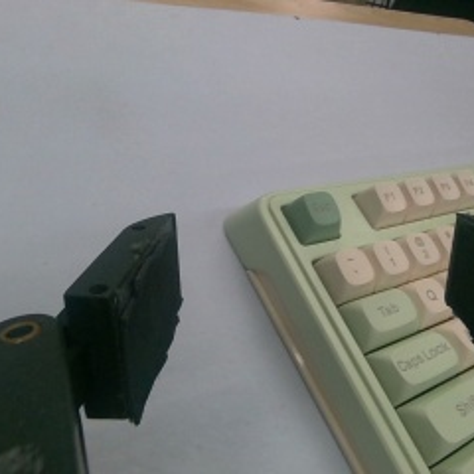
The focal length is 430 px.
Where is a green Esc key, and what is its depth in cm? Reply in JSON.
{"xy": [313, 212], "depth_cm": 16.4}
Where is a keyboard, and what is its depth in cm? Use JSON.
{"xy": [342, 245], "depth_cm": 17.1}
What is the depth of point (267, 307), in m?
0.17
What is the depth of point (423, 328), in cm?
15.7
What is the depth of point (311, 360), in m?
0.15
